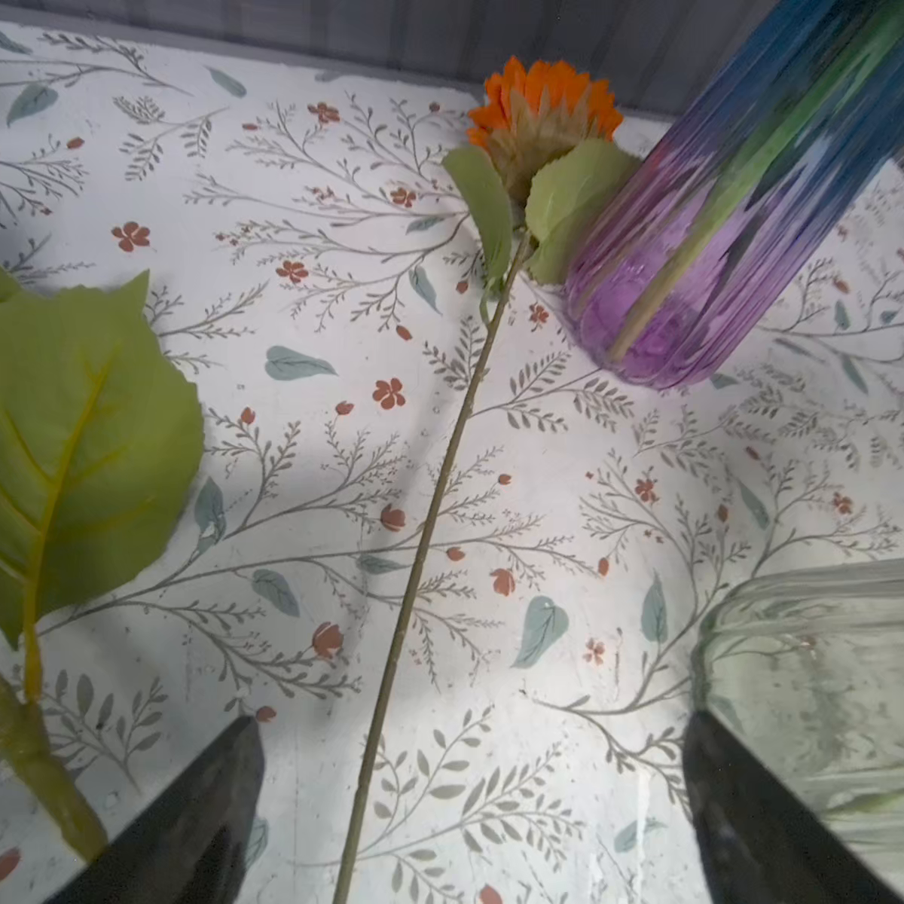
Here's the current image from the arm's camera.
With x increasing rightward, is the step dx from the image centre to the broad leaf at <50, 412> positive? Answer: no
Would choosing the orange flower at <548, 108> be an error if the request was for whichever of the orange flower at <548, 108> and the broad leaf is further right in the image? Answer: no
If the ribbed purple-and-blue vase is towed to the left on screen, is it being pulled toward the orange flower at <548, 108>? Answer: yes
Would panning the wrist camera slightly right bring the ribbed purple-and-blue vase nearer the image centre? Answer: yes
